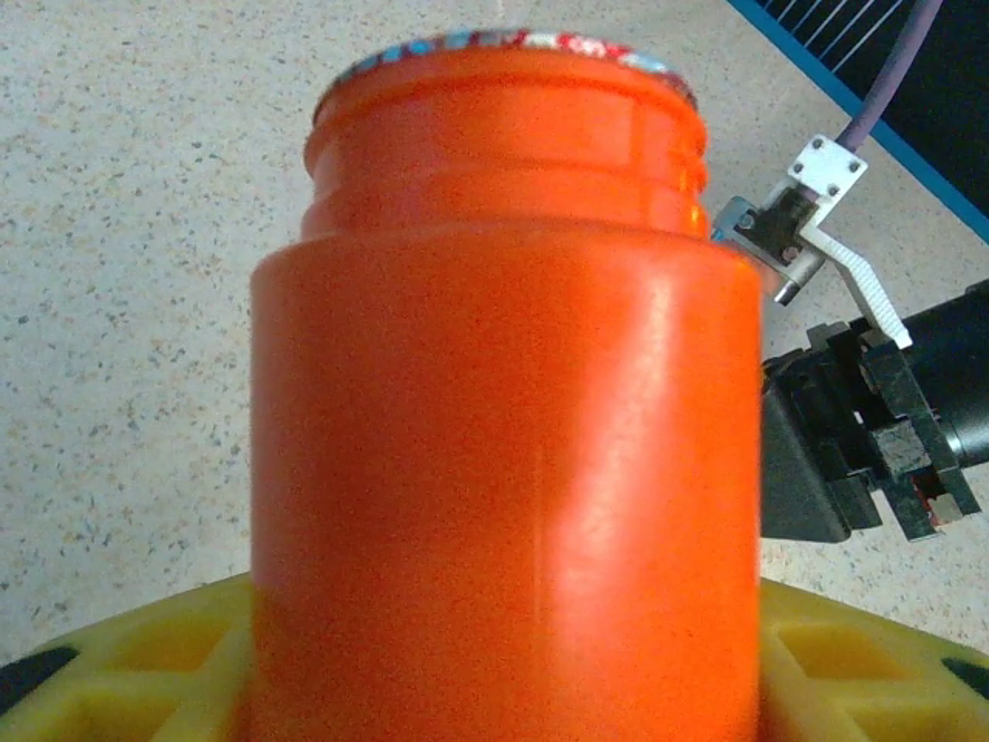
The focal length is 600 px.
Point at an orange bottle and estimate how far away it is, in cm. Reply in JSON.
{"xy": [502, 464], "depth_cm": 4.8}
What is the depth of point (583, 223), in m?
0.049
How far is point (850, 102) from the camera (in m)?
0.553
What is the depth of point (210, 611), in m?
0.068
